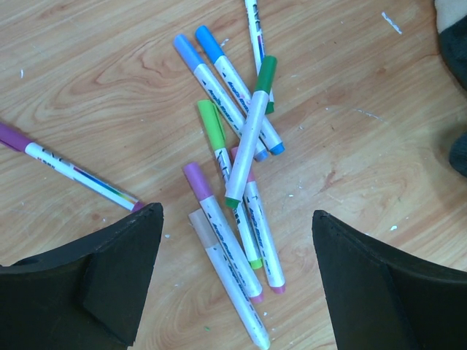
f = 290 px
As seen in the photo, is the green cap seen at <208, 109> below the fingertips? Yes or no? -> No.
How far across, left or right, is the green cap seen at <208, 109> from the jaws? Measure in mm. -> Probably 25 mm to the left.
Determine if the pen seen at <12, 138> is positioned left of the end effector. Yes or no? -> Yes.
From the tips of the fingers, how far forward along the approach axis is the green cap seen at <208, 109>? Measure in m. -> Still 0.106 m.
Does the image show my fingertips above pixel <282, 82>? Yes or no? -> No.
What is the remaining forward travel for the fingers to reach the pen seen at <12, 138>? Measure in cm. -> 7.4 cm in the pointing direction.
